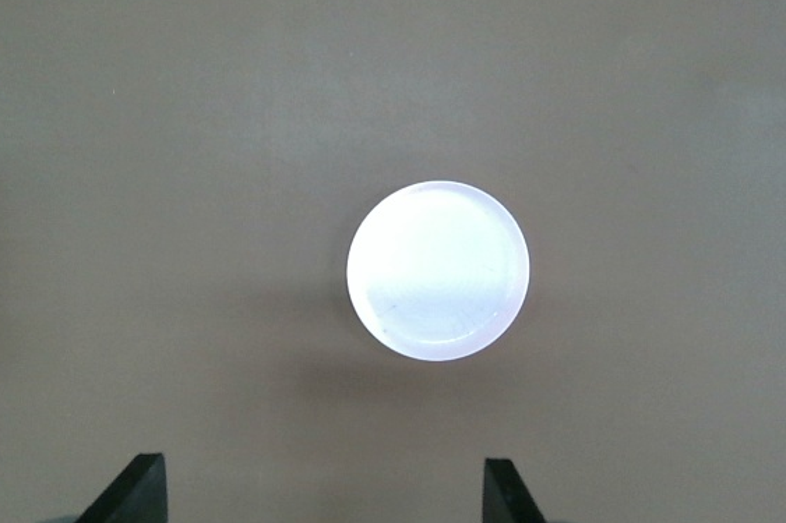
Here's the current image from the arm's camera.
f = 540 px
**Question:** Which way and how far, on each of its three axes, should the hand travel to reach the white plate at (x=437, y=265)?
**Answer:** 89 mm to the right, then 22 mm up, then 399 mm forward

